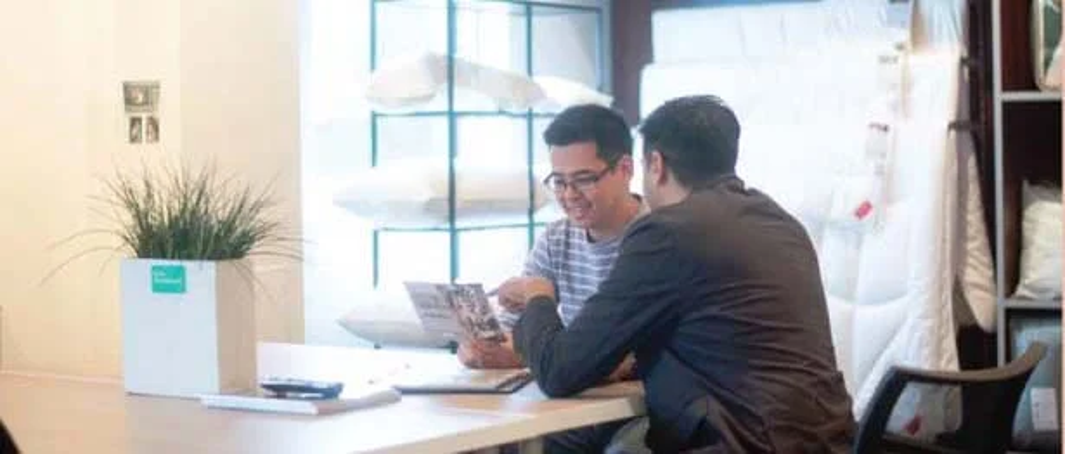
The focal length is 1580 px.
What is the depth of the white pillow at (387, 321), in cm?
428.5
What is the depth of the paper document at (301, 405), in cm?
262.7
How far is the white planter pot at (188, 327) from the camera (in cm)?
274.2
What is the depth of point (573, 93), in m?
4.645
